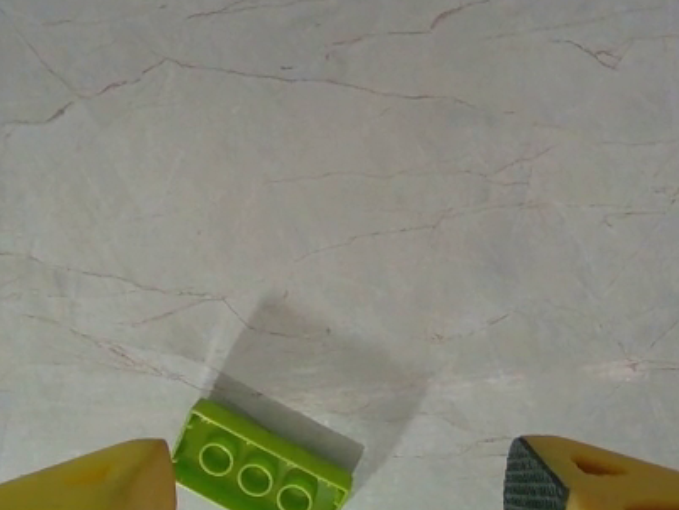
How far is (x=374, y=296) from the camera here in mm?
233

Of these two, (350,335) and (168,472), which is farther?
(350,335)

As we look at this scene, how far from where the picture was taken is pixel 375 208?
8.88 inches

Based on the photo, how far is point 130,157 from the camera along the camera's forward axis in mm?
235

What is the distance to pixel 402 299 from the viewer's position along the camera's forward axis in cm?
23.2

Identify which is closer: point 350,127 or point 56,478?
point 56,478

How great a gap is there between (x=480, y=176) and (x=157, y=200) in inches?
4.47

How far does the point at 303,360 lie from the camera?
0.243 metres

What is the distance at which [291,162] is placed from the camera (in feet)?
0.743

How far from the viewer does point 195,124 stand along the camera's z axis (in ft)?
0.750

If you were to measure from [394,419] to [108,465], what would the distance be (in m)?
0.172

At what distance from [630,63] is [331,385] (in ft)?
0.483

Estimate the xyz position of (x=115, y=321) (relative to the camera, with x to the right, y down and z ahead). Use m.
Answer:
(-0.085, 0.025, 0.252)

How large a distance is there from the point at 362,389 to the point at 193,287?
2.82 inches

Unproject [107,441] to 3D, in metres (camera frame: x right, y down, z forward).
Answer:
(-0.092, 0.074, 0.265)

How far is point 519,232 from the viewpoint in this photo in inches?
8.66

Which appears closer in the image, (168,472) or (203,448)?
(168,472)
